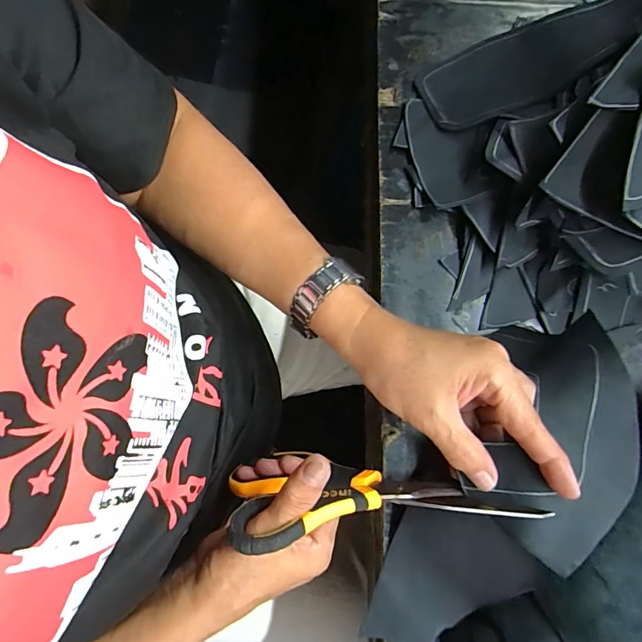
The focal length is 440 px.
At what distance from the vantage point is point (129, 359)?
0.639ft

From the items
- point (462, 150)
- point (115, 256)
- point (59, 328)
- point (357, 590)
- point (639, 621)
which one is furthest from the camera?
point (357, 590)

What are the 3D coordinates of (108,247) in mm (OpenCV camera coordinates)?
(-92, -32, 188)

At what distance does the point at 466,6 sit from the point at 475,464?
35.7 centimetres

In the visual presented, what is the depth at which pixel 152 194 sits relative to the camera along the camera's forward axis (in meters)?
0.288

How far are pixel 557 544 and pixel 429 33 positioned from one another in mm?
377

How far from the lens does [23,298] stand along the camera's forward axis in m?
0.157

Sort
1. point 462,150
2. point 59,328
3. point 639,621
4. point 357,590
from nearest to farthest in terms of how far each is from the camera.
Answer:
1. point 59,328
2. point 639,621
3. point 462,150
4. point 357,590

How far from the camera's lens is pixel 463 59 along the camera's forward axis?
346 mm

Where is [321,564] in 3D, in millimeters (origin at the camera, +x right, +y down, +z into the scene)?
(1, 157, 280)

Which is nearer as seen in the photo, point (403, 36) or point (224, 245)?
point (224, 245)

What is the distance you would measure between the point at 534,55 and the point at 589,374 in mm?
239

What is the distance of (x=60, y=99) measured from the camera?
0.645 feet

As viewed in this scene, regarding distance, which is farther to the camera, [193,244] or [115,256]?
[193,244]

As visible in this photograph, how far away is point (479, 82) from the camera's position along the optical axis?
0.332 metres

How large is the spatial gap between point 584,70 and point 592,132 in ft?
0.260

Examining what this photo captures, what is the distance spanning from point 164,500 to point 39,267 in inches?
5.62

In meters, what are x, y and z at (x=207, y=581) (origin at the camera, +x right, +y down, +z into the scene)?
(-0.065, 0.151, 0.252)

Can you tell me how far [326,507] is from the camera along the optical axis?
0.265 metres

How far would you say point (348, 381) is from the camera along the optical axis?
512 millimetres

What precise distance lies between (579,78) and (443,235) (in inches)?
5.46

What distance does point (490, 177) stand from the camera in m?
0.311

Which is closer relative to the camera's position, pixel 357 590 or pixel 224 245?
pixel 224 245
